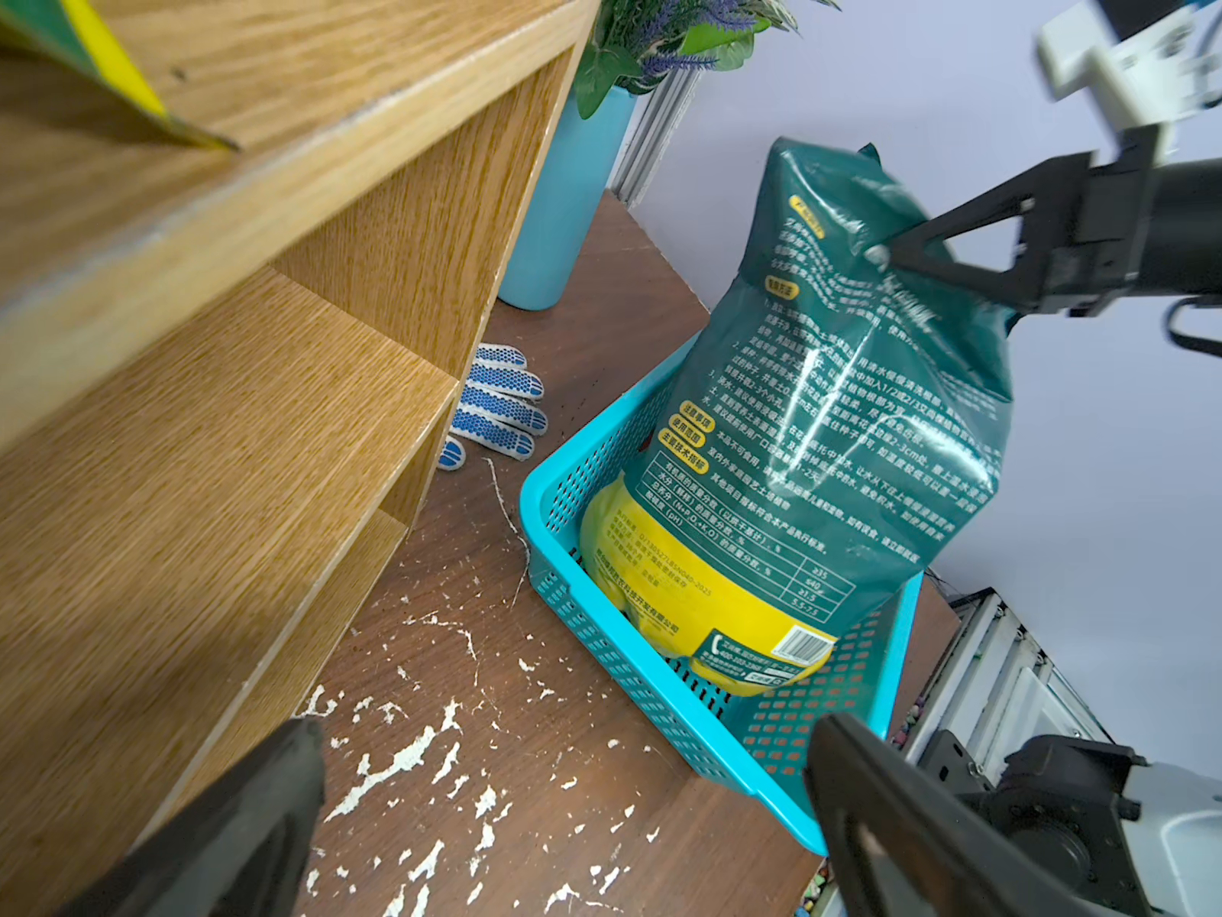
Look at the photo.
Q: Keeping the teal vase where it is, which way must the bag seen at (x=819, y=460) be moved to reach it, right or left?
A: left
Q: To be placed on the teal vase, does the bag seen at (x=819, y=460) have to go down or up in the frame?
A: up
